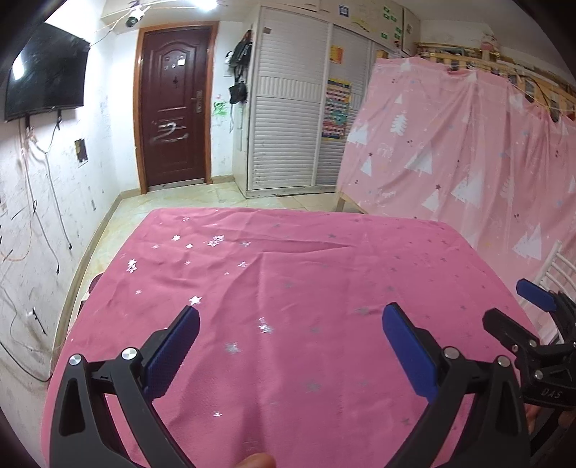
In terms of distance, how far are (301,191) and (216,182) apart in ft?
3.45

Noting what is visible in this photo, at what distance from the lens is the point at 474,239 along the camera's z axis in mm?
891

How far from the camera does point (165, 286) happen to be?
19.0cm

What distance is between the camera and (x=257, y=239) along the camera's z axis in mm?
272

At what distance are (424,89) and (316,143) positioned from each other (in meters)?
1.29

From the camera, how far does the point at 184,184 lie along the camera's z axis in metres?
2.40

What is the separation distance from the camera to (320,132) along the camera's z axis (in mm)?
2065

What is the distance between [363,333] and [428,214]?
1307 mm

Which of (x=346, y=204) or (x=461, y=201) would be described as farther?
(x=346, y=204)

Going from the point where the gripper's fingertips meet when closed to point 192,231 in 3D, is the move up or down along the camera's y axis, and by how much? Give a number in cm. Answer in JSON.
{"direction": "up", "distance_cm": 5.3}

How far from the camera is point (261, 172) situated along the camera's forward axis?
2093 millimetres

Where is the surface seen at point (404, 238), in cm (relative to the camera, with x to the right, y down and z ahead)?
(18.1, -1.0, 31.5)

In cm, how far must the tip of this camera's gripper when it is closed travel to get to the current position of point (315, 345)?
5.6

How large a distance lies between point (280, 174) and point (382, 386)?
222.5cm

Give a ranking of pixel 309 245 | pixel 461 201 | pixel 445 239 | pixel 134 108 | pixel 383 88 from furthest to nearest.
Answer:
pixel 134 108 → pixel 383 88 → pixel 461 201 → pixel 445 239 → pixel 309 245

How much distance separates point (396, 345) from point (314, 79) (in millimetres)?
2309

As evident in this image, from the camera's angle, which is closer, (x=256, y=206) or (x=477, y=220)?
(x=477, y=220)

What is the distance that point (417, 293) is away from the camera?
0.21 meters

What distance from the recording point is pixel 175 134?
204.6cm

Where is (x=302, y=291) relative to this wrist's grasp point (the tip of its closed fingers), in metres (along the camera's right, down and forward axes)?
(0.013, 0.010, 0.077)

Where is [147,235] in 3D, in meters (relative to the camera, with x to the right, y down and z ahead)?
(-0.193, -0.013, 0.254)

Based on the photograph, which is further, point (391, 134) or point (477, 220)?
point (391, 134)

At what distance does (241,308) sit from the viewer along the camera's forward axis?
183 mm

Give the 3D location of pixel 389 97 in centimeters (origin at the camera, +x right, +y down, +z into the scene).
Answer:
(74.5, -109.9, 125.5)

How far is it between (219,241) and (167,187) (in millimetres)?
2581

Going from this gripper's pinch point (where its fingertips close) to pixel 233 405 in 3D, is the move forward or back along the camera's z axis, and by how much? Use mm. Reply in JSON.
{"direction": "back", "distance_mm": 19}

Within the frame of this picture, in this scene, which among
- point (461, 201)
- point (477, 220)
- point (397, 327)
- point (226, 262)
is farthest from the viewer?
point (461, 201)
